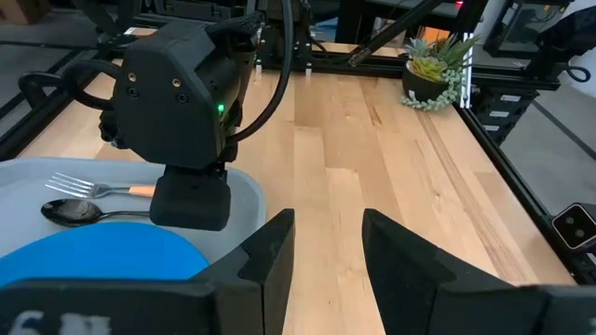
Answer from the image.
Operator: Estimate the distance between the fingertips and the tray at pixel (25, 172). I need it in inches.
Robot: It measures 17.7 in.
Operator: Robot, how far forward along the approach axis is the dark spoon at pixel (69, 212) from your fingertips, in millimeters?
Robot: 207 mm.
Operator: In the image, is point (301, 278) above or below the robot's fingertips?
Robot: Point (301, 278) appears below the robot's fingertips in the image.
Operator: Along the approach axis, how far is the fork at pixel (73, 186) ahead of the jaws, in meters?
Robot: 0.258 m or so.
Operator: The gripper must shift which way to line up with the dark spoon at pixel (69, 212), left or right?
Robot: Left.
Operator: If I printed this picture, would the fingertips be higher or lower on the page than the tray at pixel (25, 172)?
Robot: The fingertips are lower in the picture.
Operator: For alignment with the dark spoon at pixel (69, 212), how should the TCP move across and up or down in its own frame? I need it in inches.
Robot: The gripper should go 10.8 in to the left and 4.2 in down.
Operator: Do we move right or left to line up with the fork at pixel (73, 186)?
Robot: Left.
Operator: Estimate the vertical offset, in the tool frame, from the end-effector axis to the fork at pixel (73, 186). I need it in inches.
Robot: The TCP, moving up or down in the gripper's own frame to center on the fork at pixel (73, 186), needs to go 3.8 in down.
